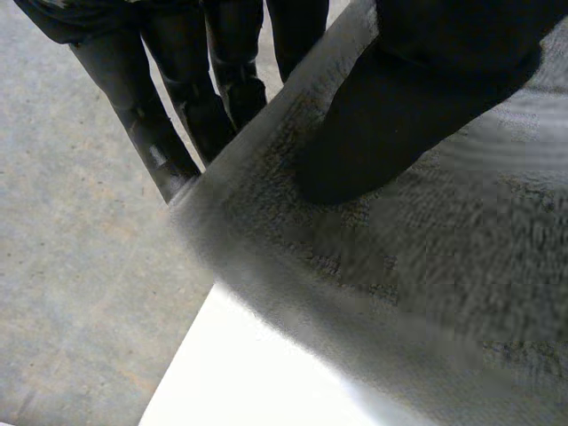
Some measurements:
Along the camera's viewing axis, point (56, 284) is 43.9 centimeters out.
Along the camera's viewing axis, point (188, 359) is 44.7 centimeters out.
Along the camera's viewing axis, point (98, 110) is 45.7 centimeters out.
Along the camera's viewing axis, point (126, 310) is 47.0 centimeters out.
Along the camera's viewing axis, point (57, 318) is 43.9 centimeters out.
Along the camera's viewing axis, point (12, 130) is 42.1 centimeters out.
